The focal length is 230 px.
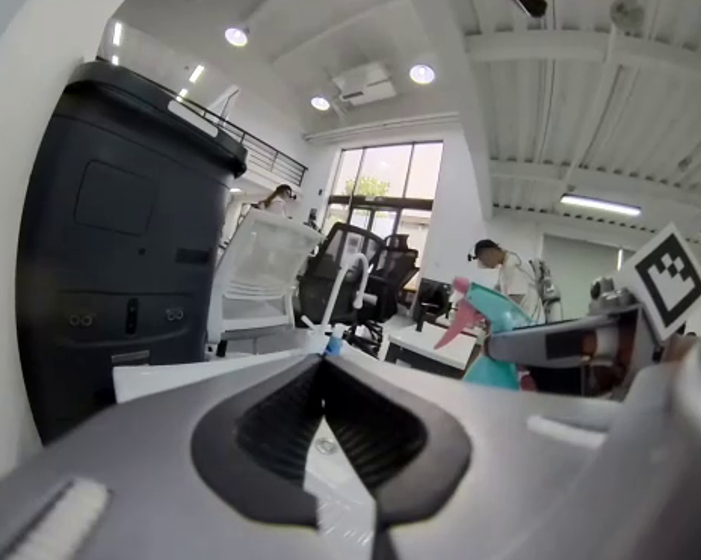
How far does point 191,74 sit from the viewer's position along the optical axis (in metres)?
3.133

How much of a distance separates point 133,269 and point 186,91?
6.224 m

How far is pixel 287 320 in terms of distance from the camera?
43.70 inches

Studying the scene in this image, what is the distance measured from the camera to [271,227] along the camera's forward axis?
0.801 meters

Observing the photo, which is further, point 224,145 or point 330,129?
point 330,129

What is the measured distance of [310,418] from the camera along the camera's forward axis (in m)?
0.104

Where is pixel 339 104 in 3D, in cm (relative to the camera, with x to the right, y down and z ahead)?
(-21.5, -470.6, 503.7)

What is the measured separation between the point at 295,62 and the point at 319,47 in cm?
82.2

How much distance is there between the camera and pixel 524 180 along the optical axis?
2.741m

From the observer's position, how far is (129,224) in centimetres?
32.5

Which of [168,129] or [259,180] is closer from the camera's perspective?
[168,129]

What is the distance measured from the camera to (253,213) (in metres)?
0.703

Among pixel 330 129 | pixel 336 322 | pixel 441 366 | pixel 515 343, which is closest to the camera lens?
pixel 515 343

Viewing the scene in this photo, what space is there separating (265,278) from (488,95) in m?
2.411

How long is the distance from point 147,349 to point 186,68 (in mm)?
6312

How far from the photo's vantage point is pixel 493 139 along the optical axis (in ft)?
7.028

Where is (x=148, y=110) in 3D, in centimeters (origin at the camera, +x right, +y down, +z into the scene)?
(-39.1, -31.9, 26.5)

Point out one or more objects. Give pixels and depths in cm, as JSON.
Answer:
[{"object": "spray bottle", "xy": [499, 316], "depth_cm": 19.6}]
